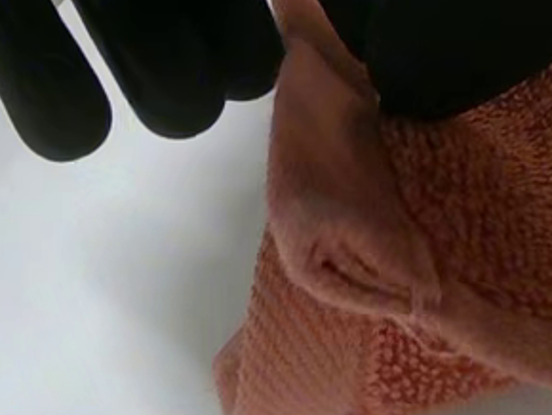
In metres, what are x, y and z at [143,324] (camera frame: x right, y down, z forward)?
(-0.031, 0.027, 0.175)

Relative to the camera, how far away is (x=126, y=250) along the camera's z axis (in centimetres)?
20.2

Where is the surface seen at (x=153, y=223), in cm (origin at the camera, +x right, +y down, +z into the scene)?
(-3.3, 0.4, 20.0)

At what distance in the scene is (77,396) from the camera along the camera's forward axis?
17.7cm

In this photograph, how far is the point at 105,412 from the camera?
16.6cm

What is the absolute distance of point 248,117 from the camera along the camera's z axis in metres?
0.20

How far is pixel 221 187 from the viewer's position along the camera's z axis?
18.8cm

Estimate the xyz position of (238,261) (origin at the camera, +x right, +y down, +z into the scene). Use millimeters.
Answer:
(-8, 12, 166)

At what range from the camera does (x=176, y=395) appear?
15.2cm

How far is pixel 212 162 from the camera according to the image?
199 mm

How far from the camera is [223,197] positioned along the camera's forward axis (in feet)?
0.61

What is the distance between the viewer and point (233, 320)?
0.15 metres
